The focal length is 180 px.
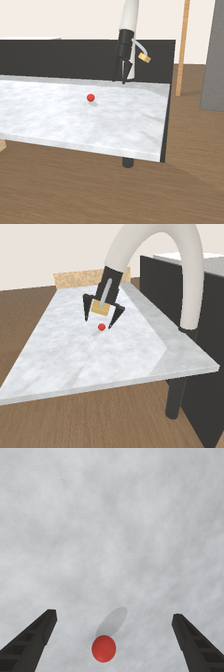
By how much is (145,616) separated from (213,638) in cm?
24.7

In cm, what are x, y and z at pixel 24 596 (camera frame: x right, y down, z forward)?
(-11.3, 4.7, 22.6)

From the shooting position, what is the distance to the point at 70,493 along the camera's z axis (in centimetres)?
19.5

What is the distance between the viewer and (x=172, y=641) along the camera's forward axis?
380 mm

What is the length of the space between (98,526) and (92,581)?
0.080 meters

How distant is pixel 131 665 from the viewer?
1.194 feet

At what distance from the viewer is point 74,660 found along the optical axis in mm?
303

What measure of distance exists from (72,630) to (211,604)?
293mm

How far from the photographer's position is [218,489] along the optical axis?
26.0 cm

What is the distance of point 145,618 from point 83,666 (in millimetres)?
142

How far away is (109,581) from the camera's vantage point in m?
0.261

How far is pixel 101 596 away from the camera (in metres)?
0.267

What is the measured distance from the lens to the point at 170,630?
14.22 inches

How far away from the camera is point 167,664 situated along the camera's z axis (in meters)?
0.412

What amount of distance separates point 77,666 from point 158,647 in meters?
0.171

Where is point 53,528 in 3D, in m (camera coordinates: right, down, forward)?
(-0.068, -0.036, 0.204)

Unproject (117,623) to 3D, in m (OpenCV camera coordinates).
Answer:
(0.009, 0.109, 0.301)
